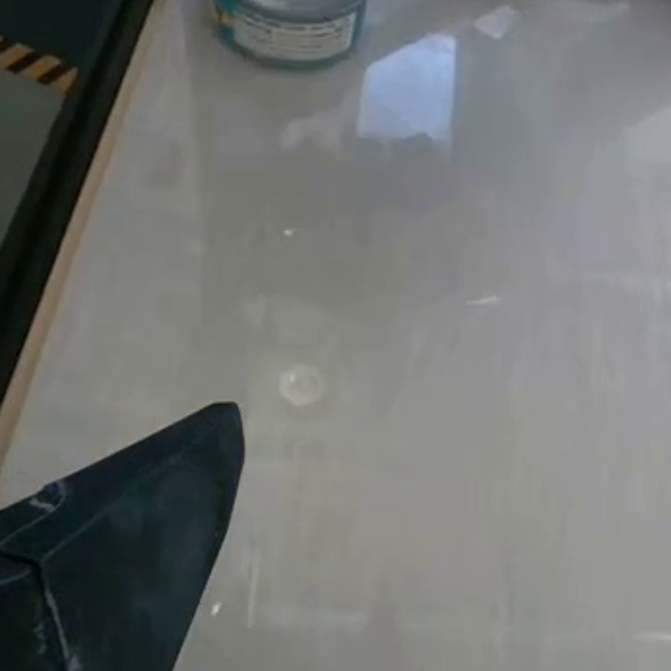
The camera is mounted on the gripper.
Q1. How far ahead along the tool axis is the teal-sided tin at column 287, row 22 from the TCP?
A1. ~9.9 in

